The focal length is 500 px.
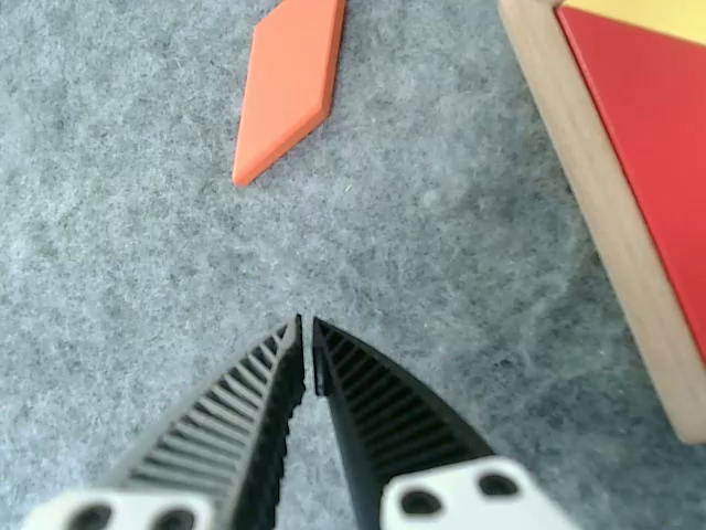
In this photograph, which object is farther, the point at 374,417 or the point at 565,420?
the point at 565,420

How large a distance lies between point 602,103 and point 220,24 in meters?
0.12

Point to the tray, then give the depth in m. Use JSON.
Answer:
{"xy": [596, 188], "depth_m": 0.121}

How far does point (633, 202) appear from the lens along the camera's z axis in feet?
0.39

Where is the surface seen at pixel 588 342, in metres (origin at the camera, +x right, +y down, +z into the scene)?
(0.060, 0.019, 0.126)

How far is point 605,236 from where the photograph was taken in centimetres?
12.2

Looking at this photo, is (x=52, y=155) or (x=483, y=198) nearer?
(x=483, y=198)

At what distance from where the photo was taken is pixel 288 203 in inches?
5.90

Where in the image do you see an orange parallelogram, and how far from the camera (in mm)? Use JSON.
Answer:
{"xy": [289, 83], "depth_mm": 143}

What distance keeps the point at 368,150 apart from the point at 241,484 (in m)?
0.10

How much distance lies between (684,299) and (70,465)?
190 millimetres

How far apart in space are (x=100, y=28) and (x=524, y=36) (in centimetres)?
14.0

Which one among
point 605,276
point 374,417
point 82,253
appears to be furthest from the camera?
point 82,253

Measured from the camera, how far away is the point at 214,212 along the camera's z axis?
15.7cm

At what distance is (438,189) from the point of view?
0.14 meters

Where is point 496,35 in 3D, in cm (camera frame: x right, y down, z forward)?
(3.9, -6.2, 13.4)

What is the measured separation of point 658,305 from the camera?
116 millimetres

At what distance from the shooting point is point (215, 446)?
0.09 m

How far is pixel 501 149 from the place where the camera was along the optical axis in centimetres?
13.3
